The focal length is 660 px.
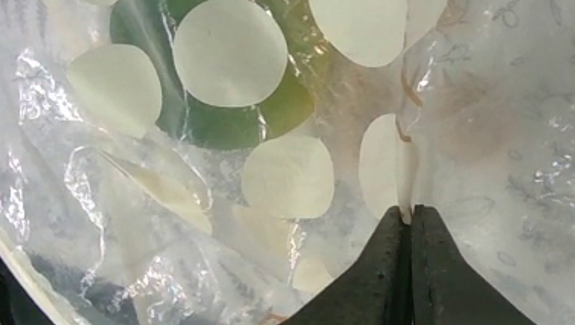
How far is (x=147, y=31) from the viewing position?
0.601 feet

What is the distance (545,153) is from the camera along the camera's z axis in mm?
192

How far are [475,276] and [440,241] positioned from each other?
0.061 ft

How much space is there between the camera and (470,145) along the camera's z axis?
0.666 ft

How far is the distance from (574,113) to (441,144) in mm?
43

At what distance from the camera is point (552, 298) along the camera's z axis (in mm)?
204

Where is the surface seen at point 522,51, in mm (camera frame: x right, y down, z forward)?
(70, -33, 188)

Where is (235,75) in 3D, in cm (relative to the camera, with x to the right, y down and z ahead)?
(-1.3, -2.3, 17.9)

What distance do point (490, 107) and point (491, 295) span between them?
0.118 metres

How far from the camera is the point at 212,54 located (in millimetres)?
179

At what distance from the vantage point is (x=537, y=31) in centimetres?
18.4

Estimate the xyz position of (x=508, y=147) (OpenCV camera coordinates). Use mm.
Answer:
(70, -5, 199)

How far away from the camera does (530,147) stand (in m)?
0.195

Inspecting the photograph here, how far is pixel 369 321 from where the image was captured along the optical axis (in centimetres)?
8.3

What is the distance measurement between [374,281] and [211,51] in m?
0.099

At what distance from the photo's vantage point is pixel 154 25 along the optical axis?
18.2 centimetres
